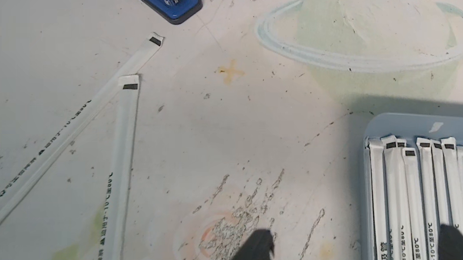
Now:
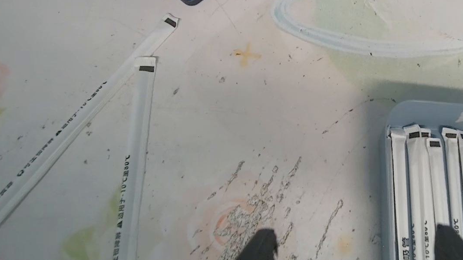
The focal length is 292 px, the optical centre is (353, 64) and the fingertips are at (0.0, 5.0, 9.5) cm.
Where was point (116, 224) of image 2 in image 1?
[99, 241]
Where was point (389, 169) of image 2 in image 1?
[368, 178]
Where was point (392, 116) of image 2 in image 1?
[370, 127]
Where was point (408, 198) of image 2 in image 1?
[385, 204]
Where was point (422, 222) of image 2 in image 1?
[399, 227]
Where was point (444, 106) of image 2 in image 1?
[418, 117]
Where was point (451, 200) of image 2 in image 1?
[426, 205]
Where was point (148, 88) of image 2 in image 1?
[132, 105]
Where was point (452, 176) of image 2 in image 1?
[426, 183]
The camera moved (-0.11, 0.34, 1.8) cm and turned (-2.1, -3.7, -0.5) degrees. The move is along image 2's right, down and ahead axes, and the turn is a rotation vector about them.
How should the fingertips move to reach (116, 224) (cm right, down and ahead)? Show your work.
Same point in image 1: (99, 241)
Lens distortion: small
Corrected for the turn = (99, 241) rotated by (2.1, 3.7, 0.5) degrees = (134, 216)
Parallax in x = 134 - 116 = 18 px
Pixels from centre = 134 - 353 = -219 px
Depth = (focal length * move right - pixels from centre * move ahead) / parallax = (292 * (-0.11) - (-219) * 1.8) / 18 = (-32.12 - (-394.2)) / 18 = 362.08 / 18 = 20.1 cm
Right of the camera ~ -16.4 cm
Down from the camera ~ 10.2 cm
Offset = (right, down, depth) - fingertips = (-16.4, 10.2, 20.1) - (0.0, 5.0, 9.5) = (-16.4, 5.2, 10.6) cm
Between the fingers? no
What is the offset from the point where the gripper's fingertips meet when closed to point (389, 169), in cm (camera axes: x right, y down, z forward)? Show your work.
Same point in image 1: (368, 178)
Lens distortion: small
Corrected for the turn = (368, 178) rotated by (2.1, 3.7, 0.5) degrees = (386, 167)
Parallax in x = 386 - 389 = -3 px, too small to triangulate
Depth ~ 23.5 cm
Right of the camera ~ 2.9 cm
Down from the camera ~ 7.8 cm
Offset = (right, down, depth) - fingertips = (2.9, 7.8, 23.5) - (0.0, 5.0, 9.5) = (2.9, 2.8, 14.0) cm
Between the fingers? no
